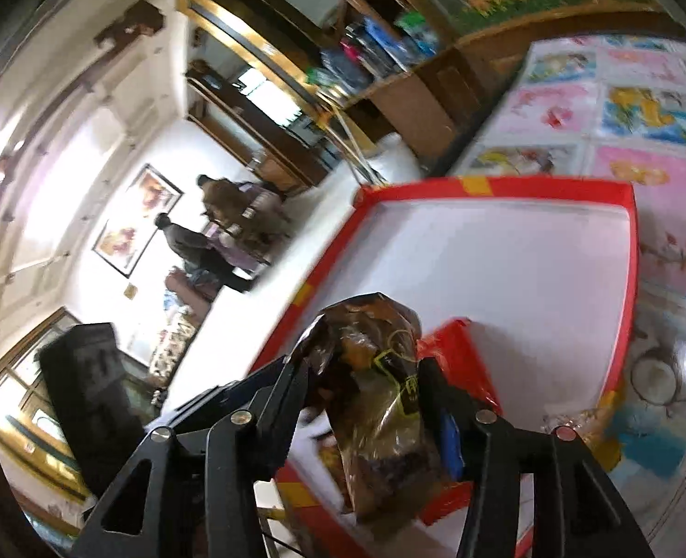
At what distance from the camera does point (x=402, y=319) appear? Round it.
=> 12 cm
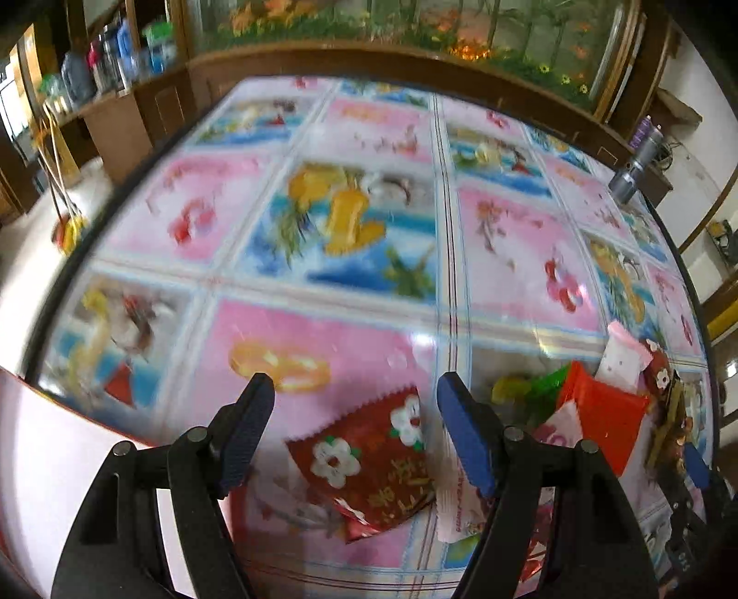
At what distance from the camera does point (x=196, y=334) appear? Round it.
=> 14 cm
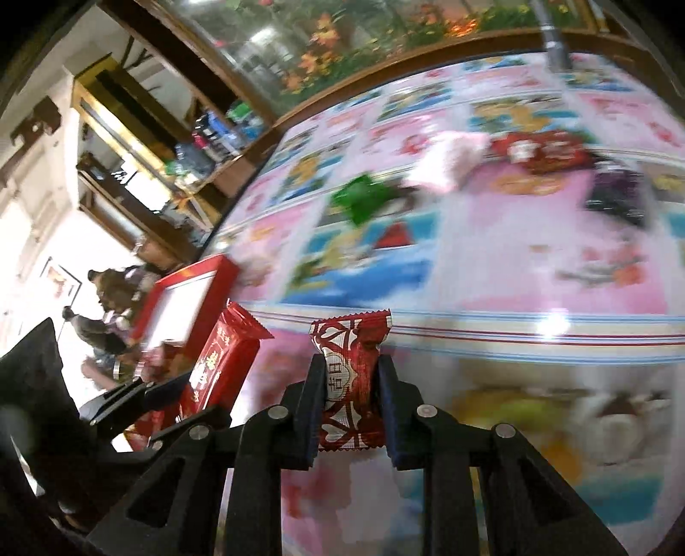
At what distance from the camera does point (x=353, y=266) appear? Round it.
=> 19 cm
